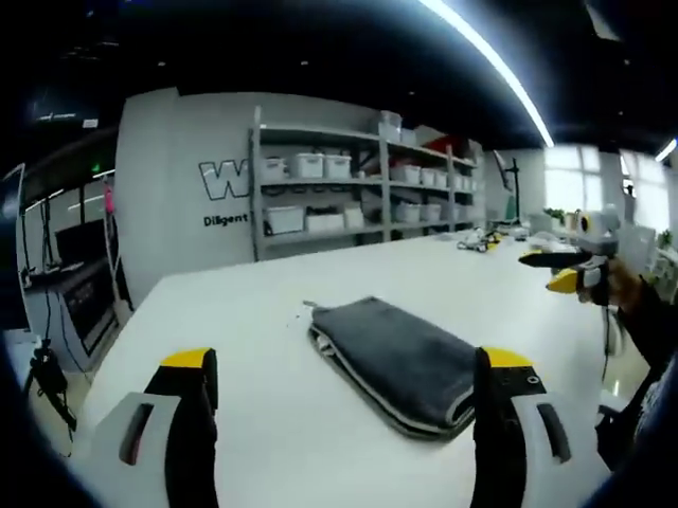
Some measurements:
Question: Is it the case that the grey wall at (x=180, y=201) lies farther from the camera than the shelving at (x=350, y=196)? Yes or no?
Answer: No.

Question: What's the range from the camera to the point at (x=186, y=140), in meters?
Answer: 2.008m.

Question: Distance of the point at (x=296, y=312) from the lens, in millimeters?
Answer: 513mm.

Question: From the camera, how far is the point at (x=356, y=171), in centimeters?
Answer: 340.3cm.

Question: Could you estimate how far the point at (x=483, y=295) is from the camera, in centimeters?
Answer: 53.0cm.

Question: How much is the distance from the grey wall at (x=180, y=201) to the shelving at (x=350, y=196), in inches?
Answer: 95.1in.

